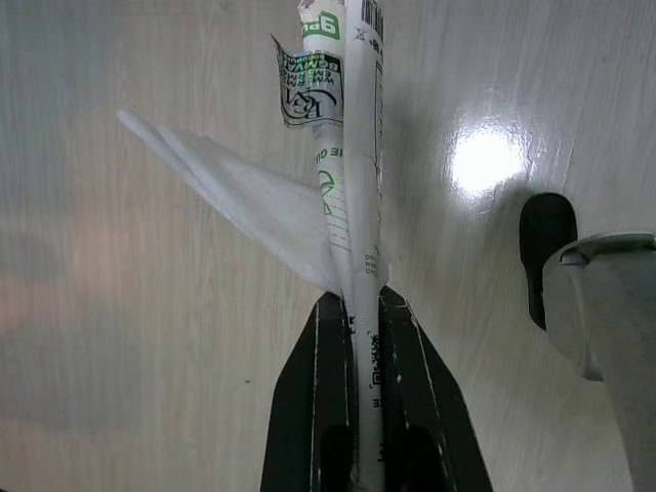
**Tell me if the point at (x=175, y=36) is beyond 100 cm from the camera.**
nope

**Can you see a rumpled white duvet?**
nope

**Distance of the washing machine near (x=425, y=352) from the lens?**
I can't find the washing machine in this picture.

